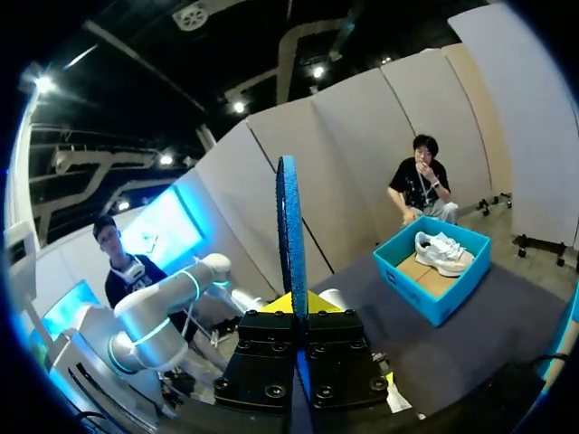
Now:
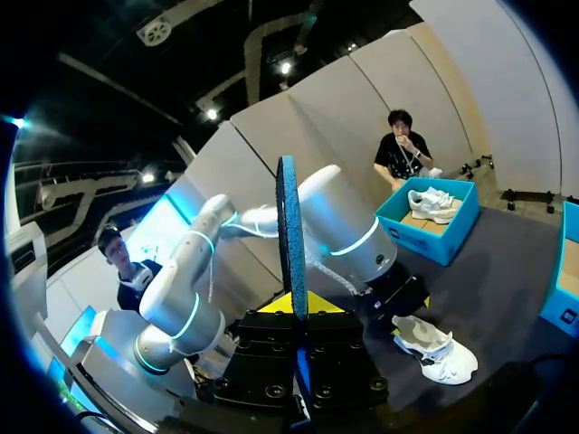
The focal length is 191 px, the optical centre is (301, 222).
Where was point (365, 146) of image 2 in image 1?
[382, 167]
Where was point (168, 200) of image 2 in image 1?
[175, 192]
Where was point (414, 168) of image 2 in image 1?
[430, 199]
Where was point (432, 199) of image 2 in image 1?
[441, 247]
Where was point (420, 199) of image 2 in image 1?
[427, 243]
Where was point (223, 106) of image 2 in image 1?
[251, 100]
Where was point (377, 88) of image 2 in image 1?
[405, 107]
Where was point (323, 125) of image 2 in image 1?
[343, 138]
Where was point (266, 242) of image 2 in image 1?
[266, 249]
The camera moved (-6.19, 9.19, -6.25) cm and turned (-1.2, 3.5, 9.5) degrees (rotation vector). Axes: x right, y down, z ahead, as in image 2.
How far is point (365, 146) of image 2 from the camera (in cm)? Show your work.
In image 1: (382, 167)
Lens distortion: too large to triangulate
Depth by eye ≈ 184.4 cm
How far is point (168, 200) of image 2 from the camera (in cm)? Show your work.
In image 1: (175, 192)
Lens distortion: too large to triangulate
Depth by eye ≈ 157.7 cm
